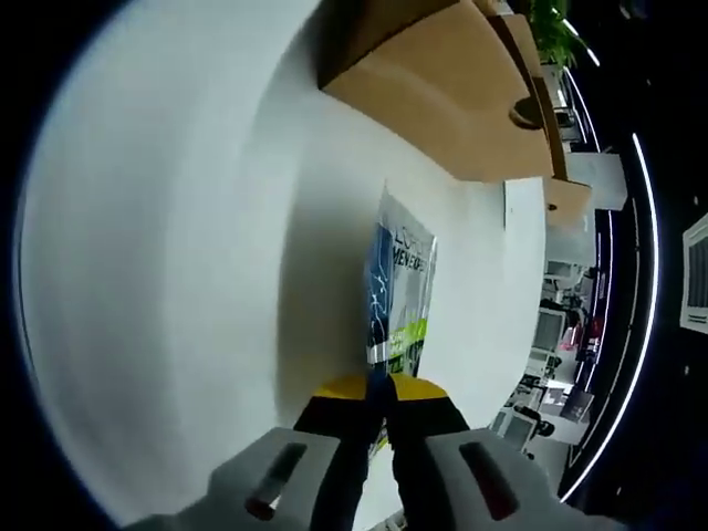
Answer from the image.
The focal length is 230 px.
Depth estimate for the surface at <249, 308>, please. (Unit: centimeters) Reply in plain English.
About 9.5cm.
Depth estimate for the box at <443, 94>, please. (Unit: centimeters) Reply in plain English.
About 9.2cm.
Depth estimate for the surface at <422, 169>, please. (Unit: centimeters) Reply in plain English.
About 16.6cm.
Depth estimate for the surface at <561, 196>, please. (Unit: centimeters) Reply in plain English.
About 16.0cm.
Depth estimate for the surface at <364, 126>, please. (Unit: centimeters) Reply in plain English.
About 12.7cm.
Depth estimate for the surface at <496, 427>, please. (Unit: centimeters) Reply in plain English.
About 179.6cm.
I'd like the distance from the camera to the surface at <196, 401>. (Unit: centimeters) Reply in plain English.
I'd say 7.5cm.
